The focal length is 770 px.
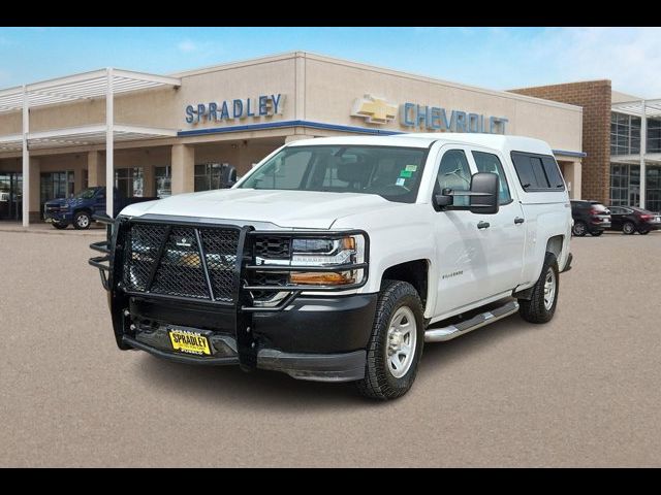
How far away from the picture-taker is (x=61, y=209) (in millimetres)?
29312

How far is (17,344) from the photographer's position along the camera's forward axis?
733cm

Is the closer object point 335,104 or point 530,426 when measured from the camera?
point 530,426

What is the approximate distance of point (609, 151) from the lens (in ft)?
141

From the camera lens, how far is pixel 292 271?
504cm

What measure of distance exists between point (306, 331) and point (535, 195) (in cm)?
453

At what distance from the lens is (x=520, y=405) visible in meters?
5.47

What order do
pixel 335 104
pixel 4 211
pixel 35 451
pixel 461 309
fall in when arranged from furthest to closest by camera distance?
pixel 4 211
pixel 335 104
pixel 461 309
pixel 35 451

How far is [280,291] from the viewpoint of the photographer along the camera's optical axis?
506cm

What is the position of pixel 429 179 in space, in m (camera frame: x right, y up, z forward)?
(0.82, 0.56, 6.36)

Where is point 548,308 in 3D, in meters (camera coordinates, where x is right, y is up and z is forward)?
(2.55, -0.72, 8.95)

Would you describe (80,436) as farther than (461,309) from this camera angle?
No

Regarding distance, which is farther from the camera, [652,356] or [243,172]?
[243,172]

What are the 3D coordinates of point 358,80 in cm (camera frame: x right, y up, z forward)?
(102, 599, 2755)

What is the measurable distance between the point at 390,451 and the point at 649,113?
47551 millimetres

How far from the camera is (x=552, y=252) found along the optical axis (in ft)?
30.0

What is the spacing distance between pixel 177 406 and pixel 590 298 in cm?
736

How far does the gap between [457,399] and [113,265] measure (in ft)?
8.91

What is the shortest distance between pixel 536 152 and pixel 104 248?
214 inches

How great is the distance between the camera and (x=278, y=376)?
6223 mm

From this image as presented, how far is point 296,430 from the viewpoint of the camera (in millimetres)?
4902

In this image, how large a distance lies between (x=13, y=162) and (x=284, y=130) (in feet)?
82.0

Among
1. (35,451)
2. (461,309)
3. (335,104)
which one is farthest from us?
(335,104)
